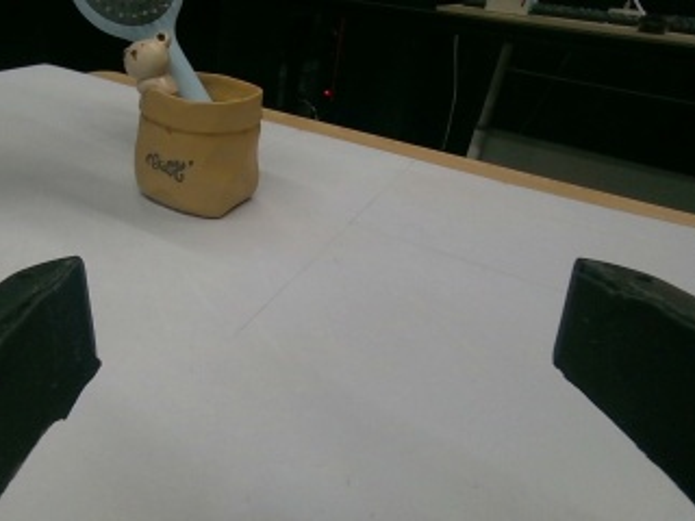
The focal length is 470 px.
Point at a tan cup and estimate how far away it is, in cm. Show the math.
Position in the image: (196, 157)
Opposite edges: (138, 141), (255, 148)
Size in the image = √((255 − 138)² + (148 − 141)²) = 117 px
True size ≈ 7.6 cm
Distance from the camera = focal length × true size / size in the image = 470 × 7.6 / 117 = 30.5 cm
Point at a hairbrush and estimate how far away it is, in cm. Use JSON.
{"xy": [120, 22], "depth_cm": 29.3}
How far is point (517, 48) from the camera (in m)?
1.453
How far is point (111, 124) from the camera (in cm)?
45.7
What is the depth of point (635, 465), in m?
0.176
